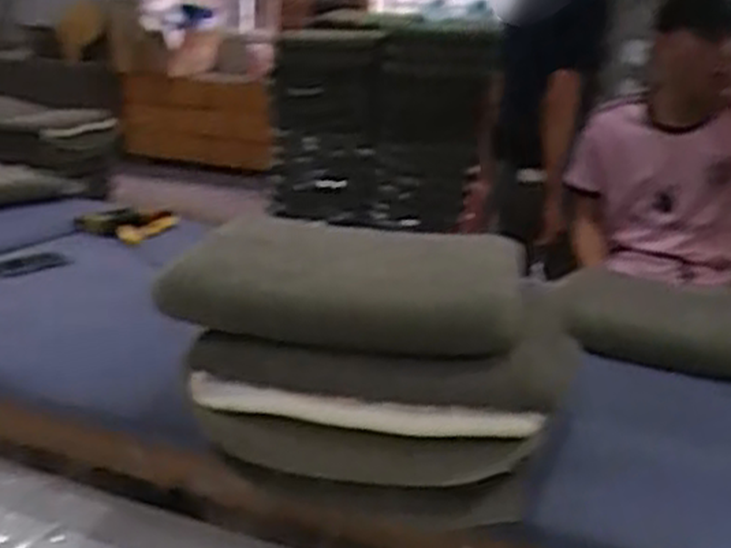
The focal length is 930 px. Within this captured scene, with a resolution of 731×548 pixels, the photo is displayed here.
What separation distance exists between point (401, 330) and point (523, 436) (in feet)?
0.624

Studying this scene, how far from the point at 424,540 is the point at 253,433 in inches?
9.90

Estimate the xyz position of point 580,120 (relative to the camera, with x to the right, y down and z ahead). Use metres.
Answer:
(0.512, -0.365, 2.233)

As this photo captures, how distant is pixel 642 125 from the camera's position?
2087 millimetres

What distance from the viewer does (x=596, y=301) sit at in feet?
5.161

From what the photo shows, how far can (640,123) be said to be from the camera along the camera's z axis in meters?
2.083

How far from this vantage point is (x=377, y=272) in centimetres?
115.9

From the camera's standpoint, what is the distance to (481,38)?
8.614 feet

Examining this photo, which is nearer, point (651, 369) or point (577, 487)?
point (577, 487)

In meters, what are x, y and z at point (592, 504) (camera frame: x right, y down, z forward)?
(0.268, 0.273, 1.097)

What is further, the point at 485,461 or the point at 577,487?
the point at 577,487

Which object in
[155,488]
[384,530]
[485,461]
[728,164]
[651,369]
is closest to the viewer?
[485,461]

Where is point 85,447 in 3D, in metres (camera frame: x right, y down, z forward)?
(-0.420, 0.260, 1.381)

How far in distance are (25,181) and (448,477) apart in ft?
6.061

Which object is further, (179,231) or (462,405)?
(179,231)

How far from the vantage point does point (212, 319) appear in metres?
1.101

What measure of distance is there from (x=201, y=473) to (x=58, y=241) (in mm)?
949

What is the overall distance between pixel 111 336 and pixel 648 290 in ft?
3.248

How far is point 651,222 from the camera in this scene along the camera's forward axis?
221.7 centimetres

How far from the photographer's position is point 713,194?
6.974 feet

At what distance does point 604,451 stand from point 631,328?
358mm

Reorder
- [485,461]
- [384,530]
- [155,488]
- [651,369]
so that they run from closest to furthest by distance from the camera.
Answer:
1. [485,461]
2. [384,530]
3. [155,488]
4. [651,369]

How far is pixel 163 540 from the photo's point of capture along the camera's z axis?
4.063 feet
